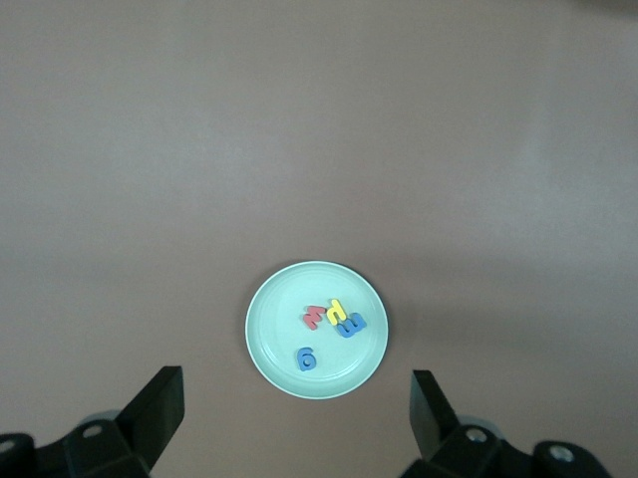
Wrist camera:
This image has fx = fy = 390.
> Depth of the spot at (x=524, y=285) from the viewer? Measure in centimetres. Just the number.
55.7
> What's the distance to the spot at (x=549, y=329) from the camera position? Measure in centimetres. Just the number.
56.3
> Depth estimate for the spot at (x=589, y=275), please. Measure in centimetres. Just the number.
55.5
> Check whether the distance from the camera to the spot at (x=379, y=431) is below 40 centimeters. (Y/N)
N
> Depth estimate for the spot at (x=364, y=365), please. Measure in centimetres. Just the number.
55.5
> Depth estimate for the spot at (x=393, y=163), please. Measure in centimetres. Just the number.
54.3
